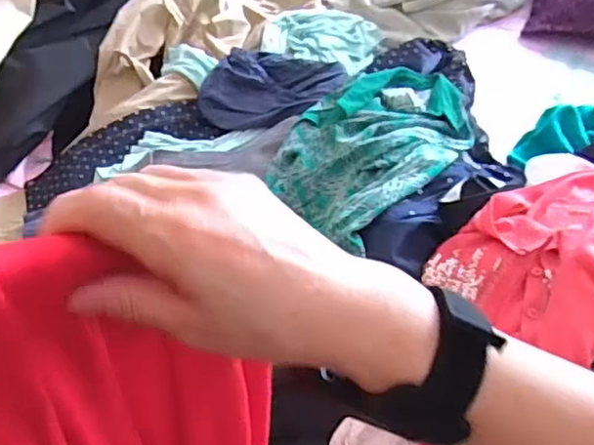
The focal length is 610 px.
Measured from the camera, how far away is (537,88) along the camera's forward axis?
1213mm

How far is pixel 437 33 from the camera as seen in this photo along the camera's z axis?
49.82 inches

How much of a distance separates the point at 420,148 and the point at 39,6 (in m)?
0.77

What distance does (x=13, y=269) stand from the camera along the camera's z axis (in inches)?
7.97

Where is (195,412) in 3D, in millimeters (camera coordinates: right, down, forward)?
(-70, 130, 402)

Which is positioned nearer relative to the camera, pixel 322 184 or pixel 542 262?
pixel 542 262

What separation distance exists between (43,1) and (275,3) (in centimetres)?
47.4

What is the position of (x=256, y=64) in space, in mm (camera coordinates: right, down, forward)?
(-78, -281, 1110)

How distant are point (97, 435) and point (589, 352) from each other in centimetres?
57.8

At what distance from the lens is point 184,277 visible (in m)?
0.22

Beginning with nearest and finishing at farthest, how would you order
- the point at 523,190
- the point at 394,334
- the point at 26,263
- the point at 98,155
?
the point at 26,263 → the point at 394,334 → the point at 523,190 → the point at 98,155

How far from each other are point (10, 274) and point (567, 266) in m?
0.70

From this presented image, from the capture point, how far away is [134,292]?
9.29 inches

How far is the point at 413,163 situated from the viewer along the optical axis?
90.6 centimetres

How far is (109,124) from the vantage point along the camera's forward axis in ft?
3.53

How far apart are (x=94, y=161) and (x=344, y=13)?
590mm

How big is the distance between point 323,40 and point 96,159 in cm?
50.3

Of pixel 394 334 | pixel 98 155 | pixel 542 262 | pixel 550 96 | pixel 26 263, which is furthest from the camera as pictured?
pixel 550 96

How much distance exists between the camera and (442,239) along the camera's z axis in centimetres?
84.3

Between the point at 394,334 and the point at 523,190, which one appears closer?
the point at 394,334

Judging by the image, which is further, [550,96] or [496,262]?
[550,96]

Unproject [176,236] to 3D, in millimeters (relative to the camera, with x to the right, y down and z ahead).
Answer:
(-45, 5, 221)

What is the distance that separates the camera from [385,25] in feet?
4.30
